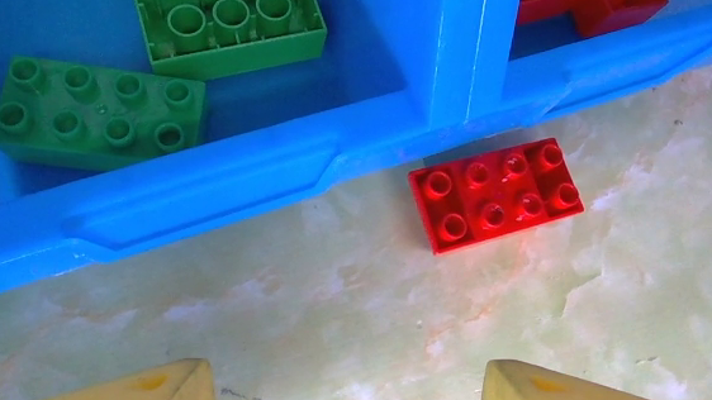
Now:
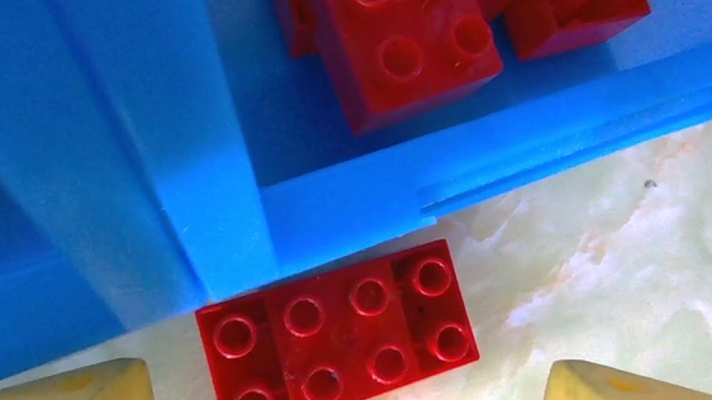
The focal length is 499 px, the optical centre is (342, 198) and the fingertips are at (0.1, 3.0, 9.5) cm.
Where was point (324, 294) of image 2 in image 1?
[489, 162]
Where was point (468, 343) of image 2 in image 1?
[577, 196]
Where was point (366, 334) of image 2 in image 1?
[515, 189]
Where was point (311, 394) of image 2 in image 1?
[487, 220]
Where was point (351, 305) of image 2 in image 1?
[505, 169]
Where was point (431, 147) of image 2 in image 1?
[565, 53]
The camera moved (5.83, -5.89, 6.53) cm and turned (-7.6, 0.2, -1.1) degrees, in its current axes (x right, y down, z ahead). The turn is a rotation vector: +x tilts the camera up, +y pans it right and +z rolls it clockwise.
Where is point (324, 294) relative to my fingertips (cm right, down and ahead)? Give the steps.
In image 1: (489, 162)
Lens distortion: small
Without the rotation = (489, 162) rotated by (7.6, -0.2, 1.1) degrees = (491, 97)
Disparity in y = 97 - 294 = -197 px
Pixels from centre = 97 - 198 = -101 px
Depth = (focal length * move down - pixels from centre * move ahead) / disparity = (499 * (-5.89) - (-101) * 6.53) / (-197) = (-2939.11 - (-659.53)) / (-197) = -2279.58 / (-197) = 11.6 cm
Right of the camera = (x - centre x) * depth / focal length = (324 - 342) * 11.6 / 499 = -0.4 cm
Down from the camera = (y - centre y) * depth / focal length = (294 - 198) * 11.6 / 499 = 2.2 cm
From the fingertips = (right, down, depth) - fingertips = (-0.4, 2.2, 11.6) - (0.1, 3.0, 9.5) = (-0.5, -0.8, 2.1) cm
Would the fingertips close on that exact spot? no
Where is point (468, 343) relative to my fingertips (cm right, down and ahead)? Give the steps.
In image 1: (577, 196)
Lens distortion: small
Without the rotation = (577, 196) rotated by (7.6, -0.2, 1.1) degrees = (578, 134)
Disparity in y = 134 - 343 = -209 px
Pixels from centre = 134 - 198 = -64 px
Depth = (focal length * move down - pixels from centre * move ahead) / disparity = (499 * (-5.89) - (-64) * 6.53) / (-209) = (-2939.11 - (-417.92)) / (-209) = -2521.19 / (-209) = 12.1 cm
Right of the camera = (x - centre x) * depth / focal length = (468 - 342) * 12.1 / 499 = 3.1 cm
Down from the camera = (y - centre y) * depth / focal length = (343 - 198) * 12.1 / 499 = 3.5 cm
From the fingertips = (right, down, depth) - fingertips = (3.1, 3.5, 12.1) - (0.1, 3.0, 9.5) = (3.0, 0.5, 2.6) cm
Would the fingertips close on that exact spot? no
